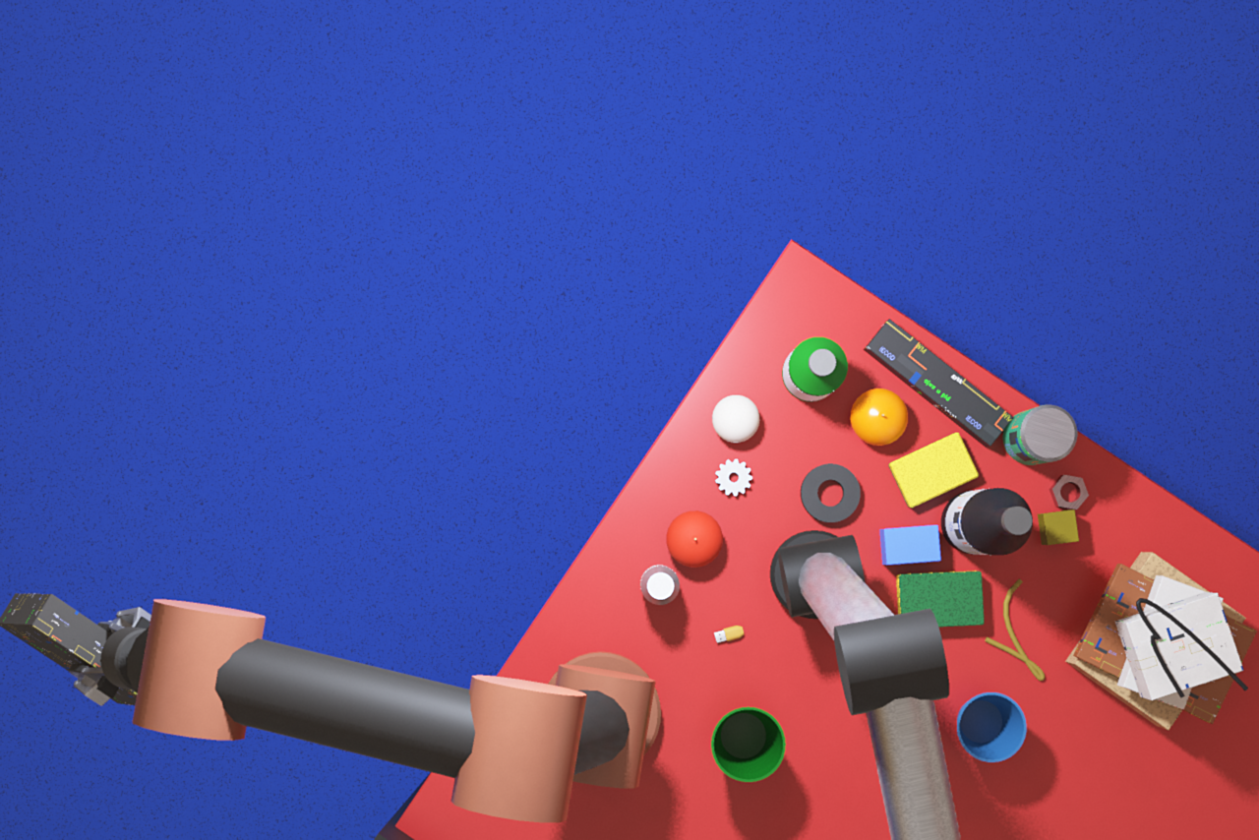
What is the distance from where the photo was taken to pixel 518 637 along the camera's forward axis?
3175 millimetres

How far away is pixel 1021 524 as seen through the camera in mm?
2224

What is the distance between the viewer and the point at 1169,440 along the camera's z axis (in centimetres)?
319.1

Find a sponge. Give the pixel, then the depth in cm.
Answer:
(932, 470), 250.3 cm

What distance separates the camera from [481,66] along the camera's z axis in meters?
3.225

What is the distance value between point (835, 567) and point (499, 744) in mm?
509

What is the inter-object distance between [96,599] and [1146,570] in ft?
5.230

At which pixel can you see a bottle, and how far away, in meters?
[659, 584], 2.412 meters

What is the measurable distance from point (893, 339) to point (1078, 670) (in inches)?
17.94

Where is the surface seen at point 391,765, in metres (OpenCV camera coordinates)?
(-0.360, 0.524, 3.164)

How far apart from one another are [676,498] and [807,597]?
0.955 ft

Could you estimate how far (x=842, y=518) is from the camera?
250.6 cm

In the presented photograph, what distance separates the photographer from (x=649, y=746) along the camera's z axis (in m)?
2.477

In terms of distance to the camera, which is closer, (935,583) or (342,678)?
(342,678)

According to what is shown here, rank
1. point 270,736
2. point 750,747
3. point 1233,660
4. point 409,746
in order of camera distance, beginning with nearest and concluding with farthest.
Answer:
point 409,746, point 1233,660, point 750,747, point 270,736

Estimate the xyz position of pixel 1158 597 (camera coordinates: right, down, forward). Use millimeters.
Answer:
(610, 205, 2408)

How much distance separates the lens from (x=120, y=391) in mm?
3197

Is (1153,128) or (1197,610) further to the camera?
(1153,128)

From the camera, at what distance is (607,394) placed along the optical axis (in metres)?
3.196
